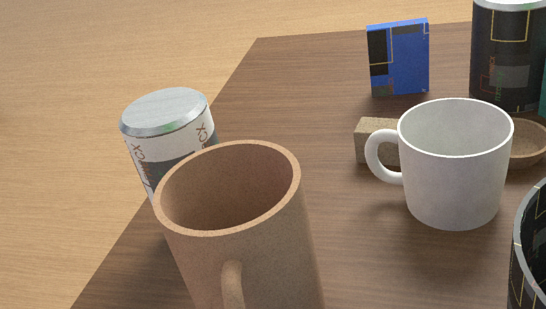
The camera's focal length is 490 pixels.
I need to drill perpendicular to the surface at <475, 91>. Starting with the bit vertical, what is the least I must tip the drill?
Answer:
90°
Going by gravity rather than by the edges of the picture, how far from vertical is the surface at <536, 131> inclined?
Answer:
19°
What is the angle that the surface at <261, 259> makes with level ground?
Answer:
90°
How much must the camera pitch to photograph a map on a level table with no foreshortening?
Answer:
56°
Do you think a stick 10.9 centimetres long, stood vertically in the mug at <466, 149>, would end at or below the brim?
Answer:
no
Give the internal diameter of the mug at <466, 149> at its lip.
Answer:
7.5 centimetres
